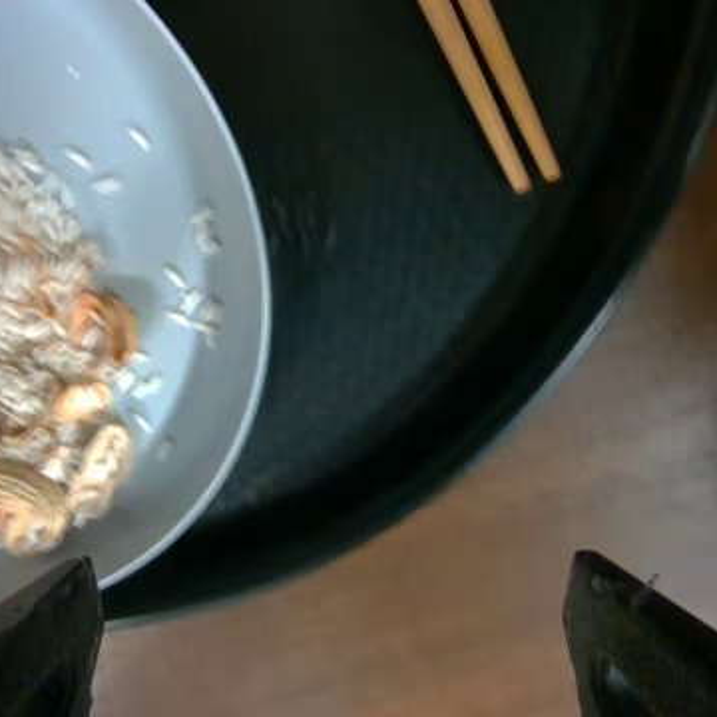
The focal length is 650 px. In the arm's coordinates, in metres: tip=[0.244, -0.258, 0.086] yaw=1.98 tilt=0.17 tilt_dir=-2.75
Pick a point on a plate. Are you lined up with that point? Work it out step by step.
Plate: pixel (68, 72)
Spot straight below the gripper: (334, 389)
Error right in the image ≈ -0.065 m
Error up in the image ≈ 0.082 m
Image right, in the arm's axes = (cos(yaw), sin(yaw)) = (cos(1.98), sin(1.98)) = (-0.398, 0.917)
Image up, in the arm's axes = (-sin(yaw), cos(yaw)) = (-0.917, -0.398)
Move = error right * image right + error up * image up = -0.065 * (-0.398, 0.917) + 0.082 * (-0.917, -0.398) = (-0.049, -0.092) m
Goal = tip + move = (0.244, -0.258) + (-0.049, -0.092) = (0.195, -0.350) m
Length of the move = sqrt((-0.049)^2 + (-0.092)^2) = 0.104 m
Lined up (within 0.02 m)? 0.104 >= 0.02, so no
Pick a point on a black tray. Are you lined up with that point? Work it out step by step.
Black tray: pixel (449, 279)
Spot straight below the gripper: (334, 389)
Error right in the image ≈ 0.030 m
Error up in the image ≈ 0.032 m
Image right, in the arm's axes = (cos(yaw), sin(yaw)) = (cos(1.98), sin(1.98)) = (-0.398, 0.917)
Image up, in the arm's axes = (-sin(yaw), cos(yaw)) = (-0.917, -0.398)
Move = error right * image right + error up * image up = 0.030 * (-0.398, 0.917) + 0.032 * (-0.917, -0.398) = (-0.041, 0.015) m
Goal = tip + move = (0.244, -0.258) + (-0.041, 0.015) = (0.203, -0.243) m
Length of the move = sqrt((-0.041)^2 + 0.015^2) = 0.044 m
Lined up (within 0.02 m)? 0.044 >= 0.02, so no
